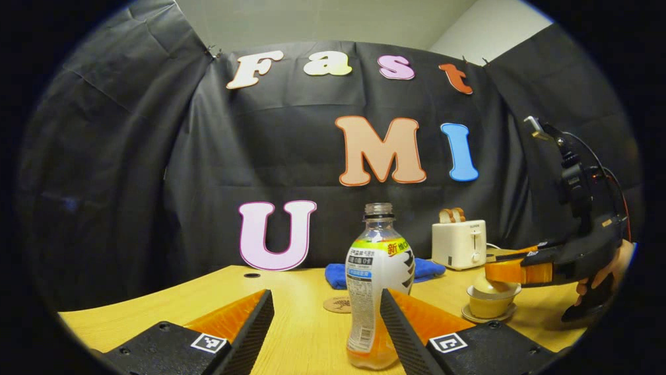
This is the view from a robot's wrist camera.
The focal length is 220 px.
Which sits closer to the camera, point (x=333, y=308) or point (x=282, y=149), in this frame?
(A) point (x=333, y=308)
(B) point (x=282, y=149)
(A)

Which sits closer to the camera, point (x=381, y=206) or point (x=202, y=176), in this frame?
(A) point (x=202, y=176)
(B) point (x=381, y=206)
(B)

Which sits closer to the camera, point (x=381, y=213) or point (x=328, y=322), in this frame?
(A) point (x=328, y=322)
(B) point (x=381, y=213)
(B)

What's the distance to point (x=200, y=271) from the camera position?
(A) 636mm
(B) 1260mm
(A)

